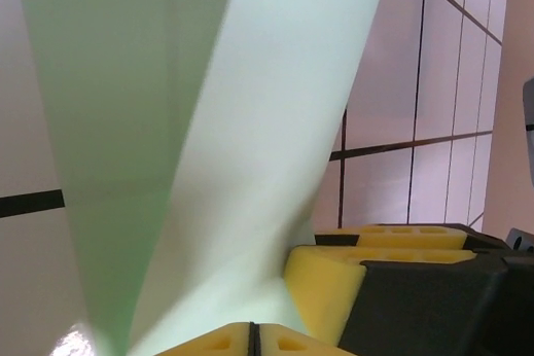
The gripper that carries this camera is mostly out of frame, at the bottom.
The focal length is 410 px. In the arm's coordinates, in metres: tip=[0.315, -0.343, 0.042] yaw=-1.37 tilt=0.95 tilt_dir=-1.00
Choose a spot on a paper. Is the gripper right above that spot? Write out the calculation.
Paper: at (258, 199)
Going straight down, the gripper lands at: (162, 305)
Gap right in the picture ≈ 0.042 m
Gap up in the picture ≈ 0.025 m
Picture right, in the arm's axes = (cos(yaw), sin(yaw)) = (cos(-1.37), sin(-1.37)) = (0.199, -0.980)
Picture up, in the arm's axes = (-sin(yaw), cos(yaw)) = (0.980, 0.199)
Move = gap right × picture right + gap up × picture up = 0.042 × (0.199, -0.980) + 0.025 × (0.980, 0.199) = (0.033, -0.036) m
Goal = tip + move = (0.315, -0.343) + (0.033, -0.036) = (0.348, -0.379) m
Length of the move = √(0.033² + (-0.036)²) = 0.049 m
Lined up (within 0.02 m)? 0.049 ≥ 0.02, so no
